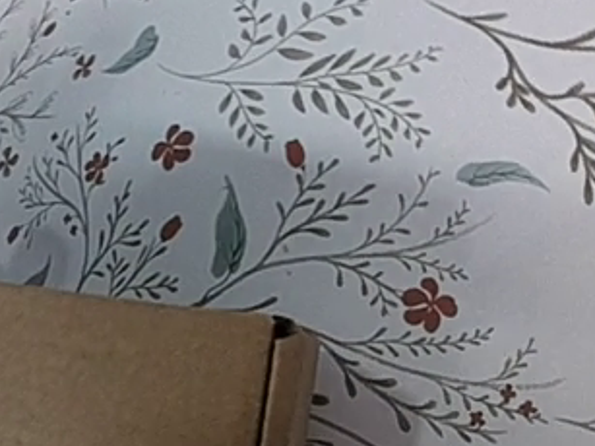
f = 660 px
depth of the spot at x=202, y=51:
23.0 cm
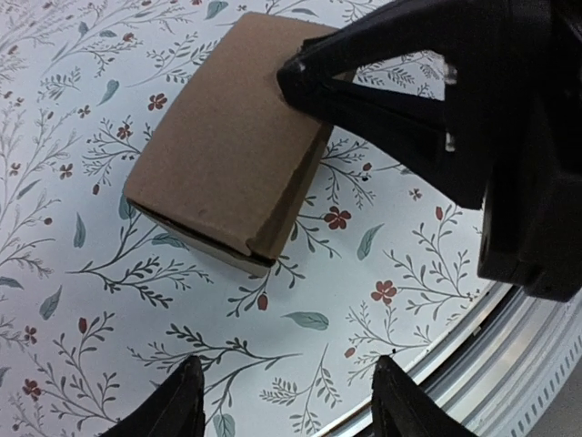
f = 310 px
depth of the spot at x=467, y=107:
6.3 cm
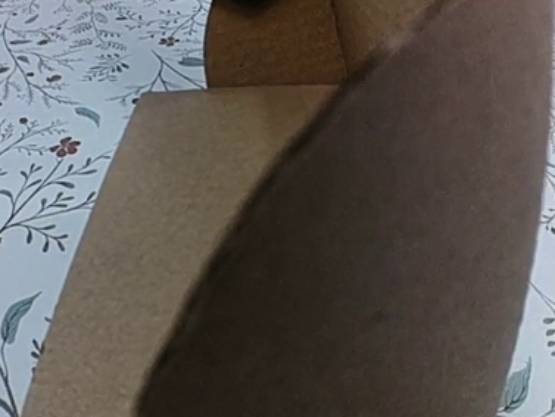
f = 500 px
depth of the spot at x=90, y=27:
42.4 cm
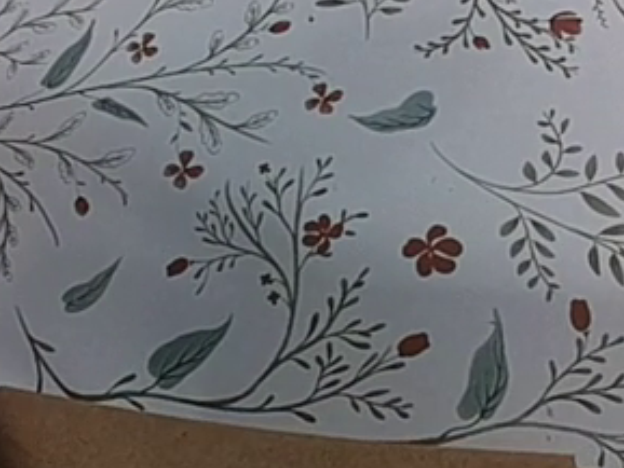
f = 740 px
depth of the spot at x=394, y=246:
22.5 cm
